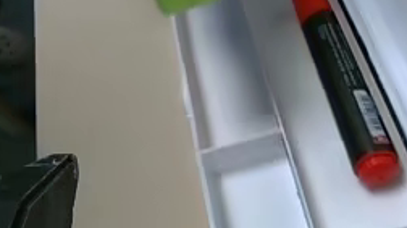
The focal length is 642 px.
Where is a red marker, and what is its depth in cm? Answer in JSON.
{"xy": [343, 84], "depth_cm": 27.2}
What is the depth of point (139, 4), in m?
0.381
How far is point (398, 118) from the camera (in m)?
0.269
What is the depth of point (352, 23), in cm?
32.0
